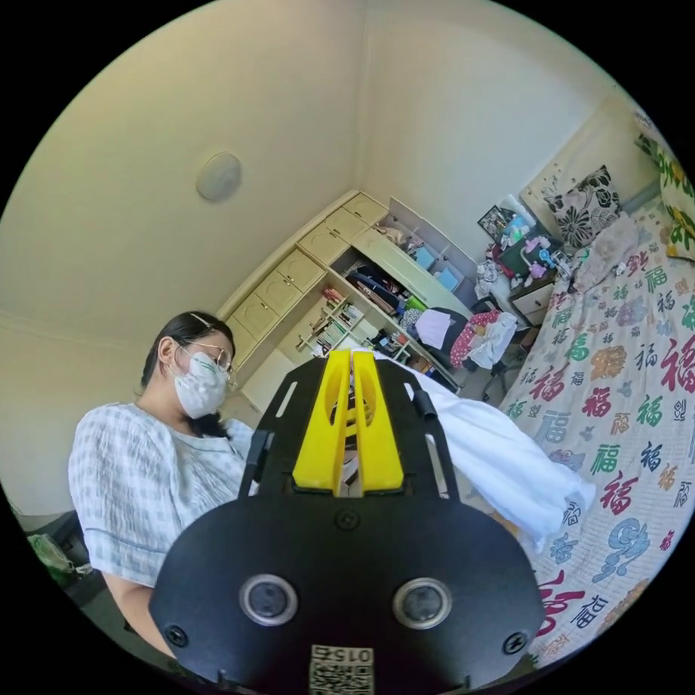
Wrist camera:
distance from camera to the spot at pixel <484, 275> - 1771 mm
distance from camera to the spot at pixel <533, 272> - 1289 mm
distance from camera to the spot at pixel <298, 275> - 2685 mm
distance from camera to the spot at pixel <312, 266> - 2690 mm
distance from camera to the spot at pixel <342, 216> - 2683 mm
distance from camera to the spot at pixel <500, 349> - 1247 mm
